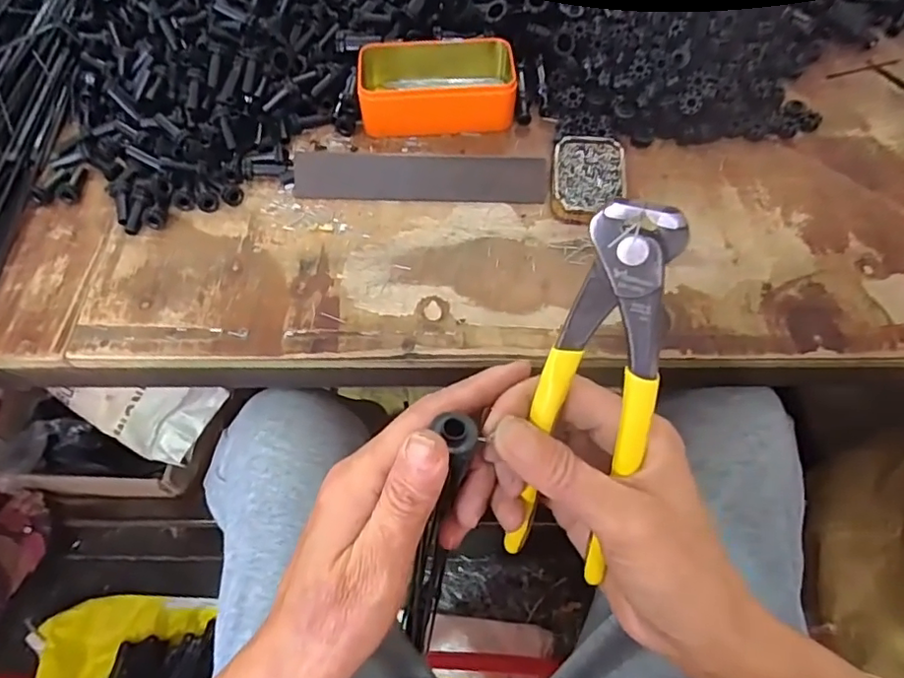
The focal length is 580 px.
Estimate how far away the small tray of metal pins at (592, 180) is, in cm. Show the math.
Edges: (584, 136), (584, 224)
True size ≈ 7.6 cm
Apparent size = 224 − 136 = 88 px
Distance = focal length × true size ÷ apparent size = 580 × 7.6 ÷ 88 = 50.1 cm
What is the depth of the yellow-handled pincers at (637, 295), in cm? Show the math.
Edges: (673, 207), (591, 585)
True size ≈ 15.1 cm
Apparent size = √((673 − 591)² + (585 − 207)²) = 387 px
Distance = focal length × true size ÷ apparent size = 580 × 15.1 ÷ 387 = 22.6 cm
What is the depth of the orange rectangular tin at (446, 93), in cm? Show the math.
Edges: (356, 91), (517, 83)
True size ≈ 15.2 cm
Apparent size = √((517 − 356)² + (91 − 83)²) = 161 px
Distance = focal length × true size ÷ apparent size = 580 × 15.2 ÷ 161 = 54.8 cm
